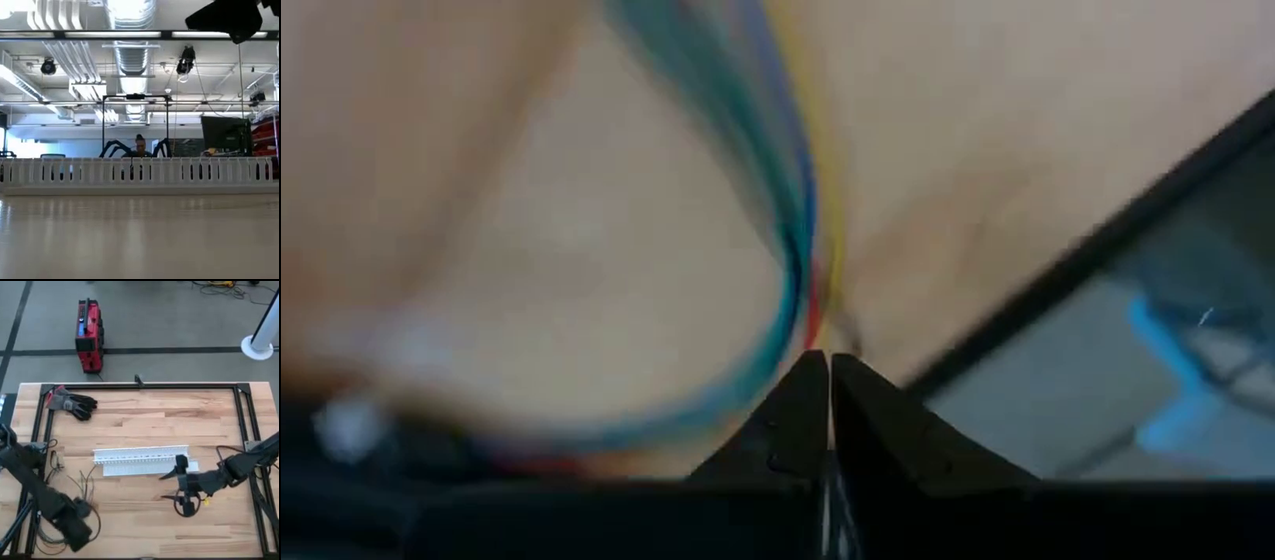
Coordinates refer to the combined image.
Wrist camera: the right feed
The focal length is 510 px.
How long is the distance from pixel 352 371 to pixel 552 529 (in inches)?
7.53

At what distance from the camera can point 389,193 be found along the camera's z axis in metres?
0.14

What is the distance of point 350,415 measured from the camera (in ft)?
0.59

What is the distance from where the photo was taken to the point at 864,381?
8.9 centimetres

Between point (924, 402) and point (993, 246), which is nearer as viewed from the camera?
point (993, 246)

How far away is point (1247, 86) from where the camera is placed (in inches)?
6.50

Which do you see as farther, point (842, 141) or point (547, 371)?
point (547, 371)

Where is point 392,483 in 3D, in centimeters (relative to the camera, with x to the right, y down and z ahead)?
(-14.4, 7.6, 18.8)

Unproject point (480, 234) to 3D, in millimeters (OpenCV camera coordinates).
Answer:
(-90, -14, 154)

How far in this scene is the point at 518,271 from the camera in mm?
163

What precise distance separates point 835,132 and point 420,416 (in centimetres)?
18.2

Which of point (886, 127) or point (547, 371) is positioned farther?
point (547, 371)

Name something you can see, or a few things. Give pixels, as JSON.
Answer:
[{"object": "cables", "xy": [787, 202]}]

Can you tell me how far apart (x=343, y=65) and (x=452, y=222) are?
0.148 feet

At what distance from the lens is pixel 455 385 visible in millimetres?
184

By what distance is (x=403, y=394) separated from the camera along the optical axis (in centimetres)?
18.2

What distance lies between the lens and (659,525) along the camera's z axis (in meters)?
0.04

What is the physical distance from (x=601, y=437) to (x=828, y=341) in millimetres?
102
